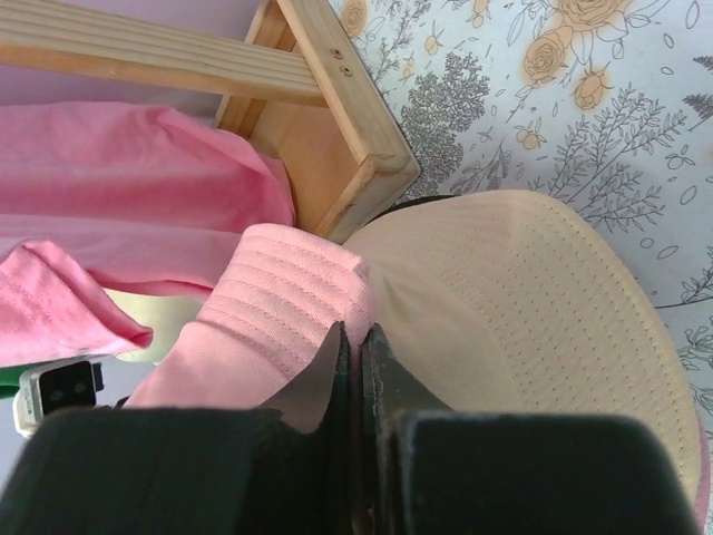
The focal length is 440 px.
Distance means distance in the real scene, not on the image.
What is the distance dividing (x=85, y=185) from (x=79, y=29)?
165 mm

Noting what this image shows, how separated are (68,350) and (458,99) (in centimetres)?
30.2

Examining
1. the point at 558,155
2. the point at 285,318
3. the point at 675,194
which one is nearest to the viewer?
the point at 285,318

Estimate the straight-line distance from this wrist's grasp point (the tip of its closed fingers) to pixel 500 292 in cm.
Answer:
6.6

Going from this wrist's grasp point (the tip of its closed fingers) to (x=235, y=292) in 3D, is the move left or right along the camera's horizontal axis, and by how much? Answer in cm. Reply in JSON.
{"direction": "left", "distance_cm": 4.6}

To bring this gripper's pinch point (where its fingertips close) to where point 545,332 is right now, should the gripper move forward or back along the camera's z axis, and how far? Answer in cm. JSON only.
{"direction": "forward", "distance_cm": 2.3}

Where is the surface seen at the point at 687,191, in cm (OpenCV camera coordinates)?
(17.5, -4.4, 23.1)

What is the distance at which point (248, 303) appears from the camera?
159 millimetres

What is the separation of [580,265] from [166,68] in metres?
0.280

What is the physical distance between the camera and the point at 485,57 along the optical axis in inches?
12.16

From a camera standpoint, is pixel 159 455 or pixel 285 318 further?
pixel 285 318

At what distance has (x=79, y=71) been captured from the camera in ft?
0.861

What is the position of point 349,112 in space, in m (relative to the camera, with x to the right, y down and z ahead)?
(-0.009, -0.129, 0.350)

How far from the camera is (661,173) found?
0.239m

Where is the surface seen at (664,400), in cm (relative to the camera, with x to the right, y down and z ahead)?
(11.5, 4.8, 16.3)

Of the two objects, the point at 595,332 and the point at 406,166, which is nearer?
the point at 595,332

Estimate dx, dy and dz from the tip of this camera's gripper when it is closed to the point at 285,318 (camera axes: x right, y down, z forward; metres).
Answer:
(-0.025, -0.003, 0.002)

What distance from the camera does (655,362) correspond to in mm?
165

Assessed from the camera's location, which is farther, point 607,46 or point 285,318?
point 607,46

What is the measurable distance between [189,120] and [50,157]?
13.6 centimetres

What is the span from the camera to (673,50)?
8.96 inches

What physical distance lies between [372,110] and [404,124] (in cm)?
3.0

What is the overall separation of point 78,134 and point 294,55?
0.741 ft

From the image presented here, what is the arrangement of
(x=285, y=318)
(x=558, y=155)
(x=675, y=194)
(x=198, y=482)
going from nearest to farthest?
1. (x=198, y=482)
2. (x=285, y=318)
3. (x=675, y=194)
4. (x=558, y=155)

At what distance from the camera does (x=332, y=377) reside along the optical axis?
9.5cm

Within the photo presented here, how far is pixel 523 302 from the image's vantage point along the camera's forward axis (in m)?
0.176

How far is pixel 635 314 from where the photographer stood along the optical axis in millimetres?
169
